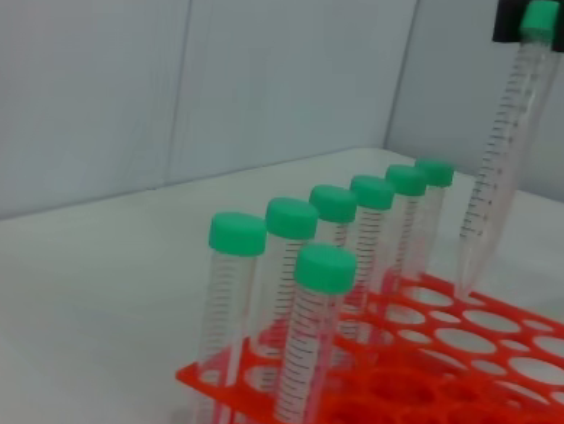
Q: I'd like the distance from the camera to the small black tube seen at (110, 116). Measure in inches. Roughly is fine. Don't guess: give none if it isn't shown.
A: none
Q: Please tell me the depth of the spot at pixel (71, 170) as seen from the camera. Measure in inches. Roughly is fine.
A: 25 in
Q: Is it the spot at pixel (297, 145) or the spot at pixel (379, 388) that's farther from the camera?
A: the spot at pixel (297, 145)
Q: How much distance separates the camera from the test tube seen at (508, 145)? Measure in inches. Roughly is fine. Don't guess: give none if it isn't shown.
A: 16 in
